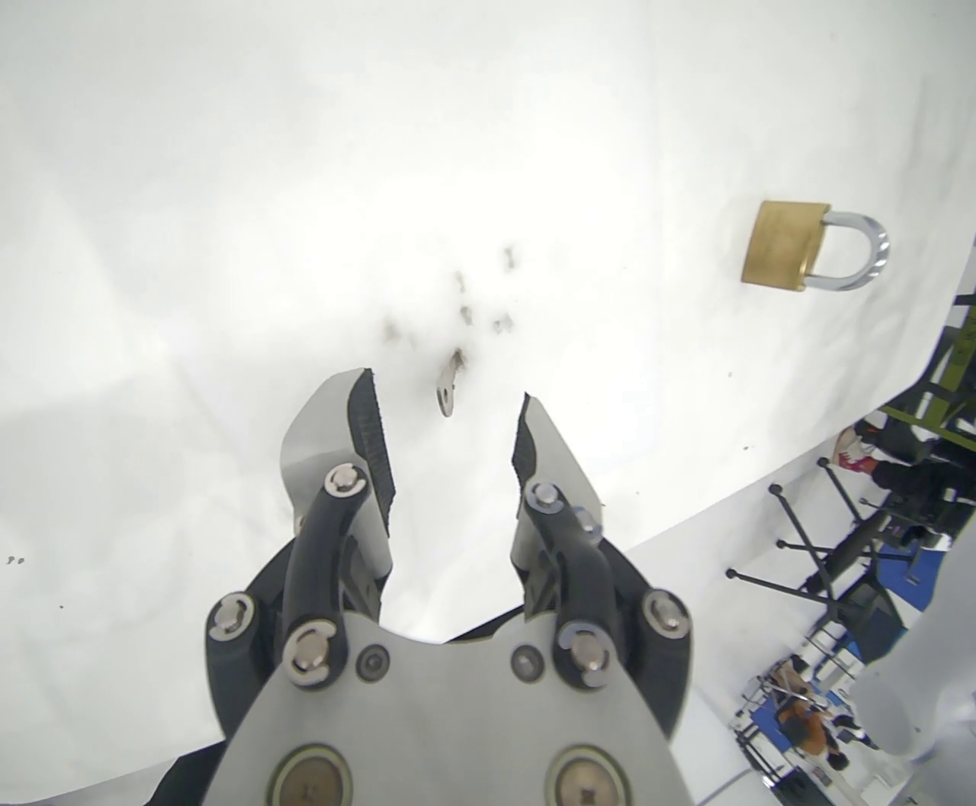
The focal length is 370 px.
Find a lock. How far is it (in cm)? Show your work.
Position in the image: (788, 245)
Opposite edges: (814, 288), (818, 202)
Size in pixels = √((818 - 814)² + (288 - 202)²) = 86 px
True size ≈ 4.3 cm
Distance = focal length · true size / size in pixels = 370 · 4.3 / 86 = 18.5 cm
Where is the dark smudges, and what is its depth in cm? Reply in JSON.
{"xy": [465, 313], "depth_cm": 15.1}
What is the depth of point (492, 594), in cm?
25.2
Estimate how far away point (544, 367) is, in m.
0.179
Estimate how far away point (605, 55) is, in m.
0.128
